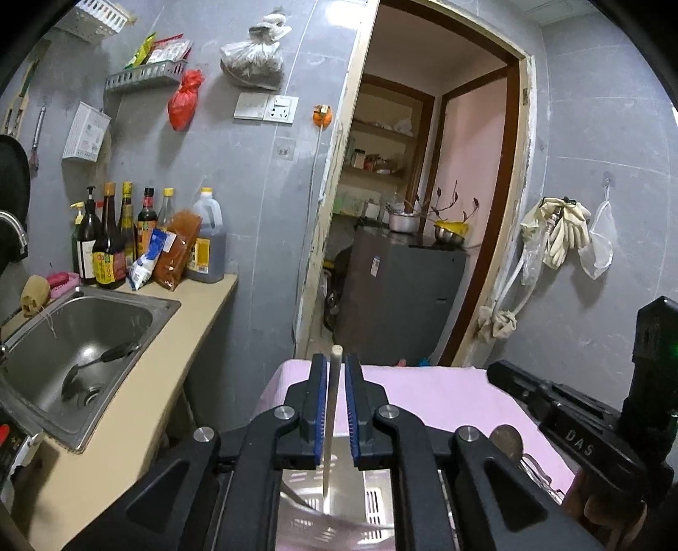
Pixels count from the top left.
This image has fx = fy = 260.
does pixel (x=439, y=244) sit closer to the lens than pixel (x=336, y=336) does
Yes

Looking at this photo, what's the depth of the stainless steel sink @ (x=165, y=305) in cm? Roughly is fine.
49

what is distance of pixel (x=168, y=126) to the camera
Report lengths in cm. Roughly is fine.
53

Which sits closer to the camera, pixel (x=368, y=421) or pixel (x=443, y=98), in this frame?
pixel (x=368, y=421)

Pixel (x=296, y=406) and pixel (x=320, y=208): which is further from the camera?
pixel (x=320, y=208)

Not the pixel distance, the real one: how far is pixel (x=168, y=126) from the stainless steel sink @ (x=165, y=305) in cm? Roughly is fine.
54

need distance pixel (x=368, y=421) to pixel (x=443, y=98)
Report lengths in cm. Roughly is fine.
230

